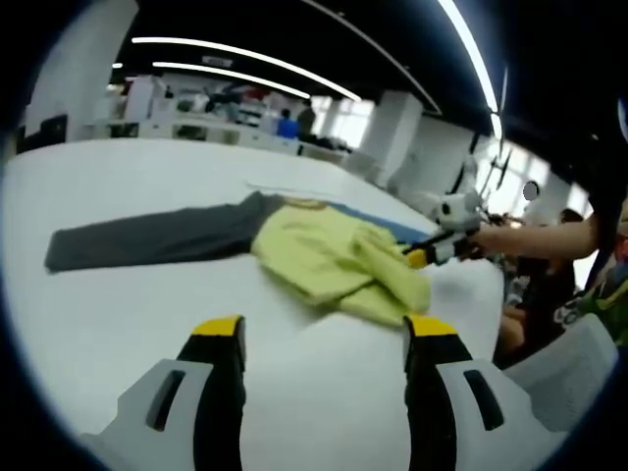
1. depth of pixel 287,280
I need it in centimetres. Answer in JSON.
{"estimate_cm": 23}
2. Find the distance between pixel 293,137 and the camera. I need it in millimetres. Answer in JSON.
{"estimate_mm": 2550}
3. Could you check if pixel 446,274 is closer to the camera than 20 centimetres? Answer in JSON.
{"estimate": false}
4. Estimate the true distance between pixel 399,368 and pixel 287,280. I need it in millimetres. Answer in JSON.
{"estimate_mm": 154}
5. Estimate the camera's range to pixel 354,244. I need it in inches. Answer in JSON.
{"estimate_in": 12}
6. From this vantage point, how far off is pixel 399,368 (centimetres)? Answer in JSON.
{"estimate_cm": 16}
